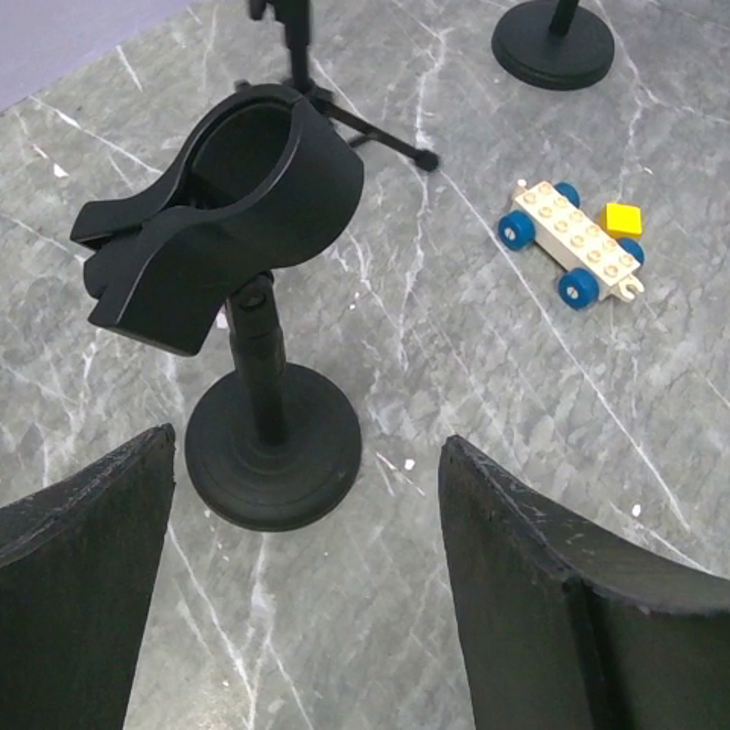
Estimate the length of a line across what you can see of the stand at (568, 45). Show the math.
Actual span ≈ 10.9 cm
Edges: (491, 45), (613, 45)
Apparent span = 613 - 491 = 122 px
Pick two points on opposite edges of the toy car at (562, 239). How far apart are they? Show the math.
Actual span ≈ 11.3 cm
Edges: (512, 197), (633, 299)
Apparent span = √((633 - 512)² + (299 - 197)²) = 158 px
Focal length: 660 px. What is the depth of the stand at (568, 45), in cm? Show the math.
Distance from the camera = focal length · actual span / apparent span = 660 · 10.9 / 122 = 59.0 cm
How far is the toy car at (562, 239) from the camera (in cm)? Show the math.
Distance from the camera = focal length · actual span / apparent span = 660 · 11.3 / 158 = 47.2 cm
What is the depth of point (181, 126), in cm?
54.6
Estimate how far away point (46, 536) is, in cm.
8.6
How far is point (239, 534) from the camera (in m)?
0.393
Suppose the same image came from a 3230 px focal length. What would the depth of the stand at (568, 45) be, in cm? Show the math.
Distance from the camera = focal length · actual span / apparent span = 3230 · 10.9 / 122 = 288.6 cm
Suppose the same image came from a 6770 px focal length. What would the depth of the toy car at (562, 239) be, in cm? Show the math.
Distance from the camera = focal length · actual span / apparent span = 6770 · 11.3 / 158 = 484.2 cm
